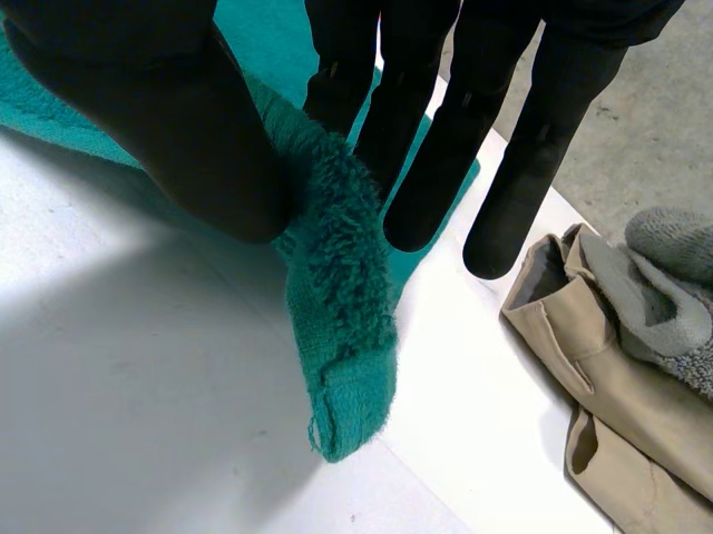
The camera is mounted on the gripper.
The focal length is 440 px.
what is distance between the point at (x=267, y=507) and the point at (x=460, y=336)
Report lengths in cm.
13.8 centimeters
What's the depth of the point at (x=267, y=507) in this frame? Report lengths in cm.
12.5 centimeters
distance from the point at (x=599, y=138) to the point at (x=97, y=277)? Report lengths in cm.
59.5 centimeters
